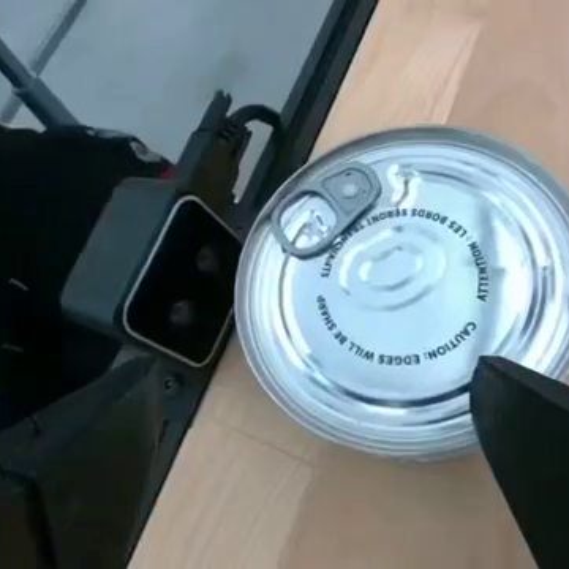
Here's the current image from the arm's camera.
Operator: Can I get the width of the lid @ [422, 293]? Report lengths in centimetres.
Robot: Approximately 7.7 cm.
Operator: What's the camera depth reading for the lid @ [422, 293]? Report lengths in centimetres.
Robot: Approximately 11.1 cm.
